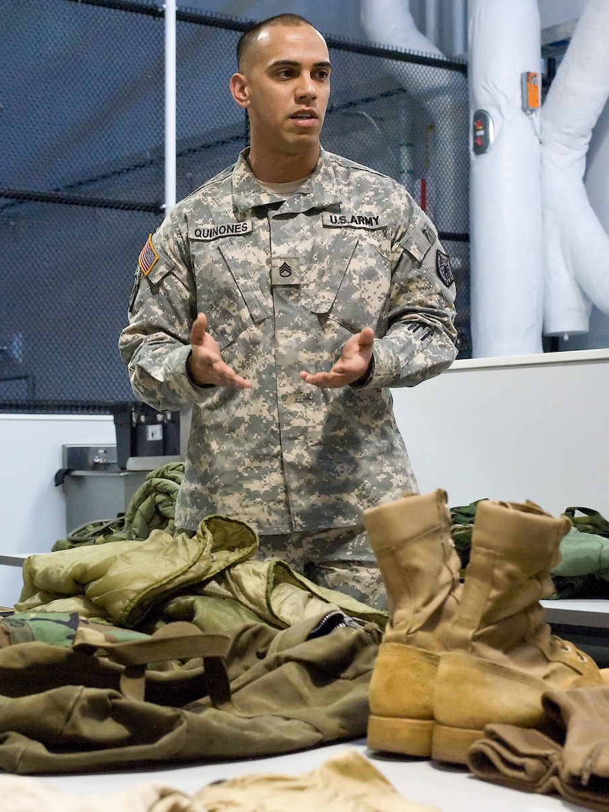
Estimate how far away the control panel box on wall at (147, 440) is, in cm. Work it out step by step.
Opposite edges: (142, 402), (142, 470)
Real size ≈ 28.0 cm
Apparent size = 470 − 402 = 68 px
Focal length ≈ 1240 px
Depth = focal length × real size ÷ apparent size = 1240 × 28.0 ÷ 68 = 510.6 cm
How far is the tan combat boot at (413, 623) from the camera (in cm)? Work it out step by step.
Opposite edges: (413, 494), (417, 755)
Real size ≈ 22.6 cm
Apparent size = √((417 − 413)² + (755 − 494)²) = 261 px
Depth = focal length × real size ÷ apparent size = 1240 × 22.6 ÷ 261 = 107.4 cm
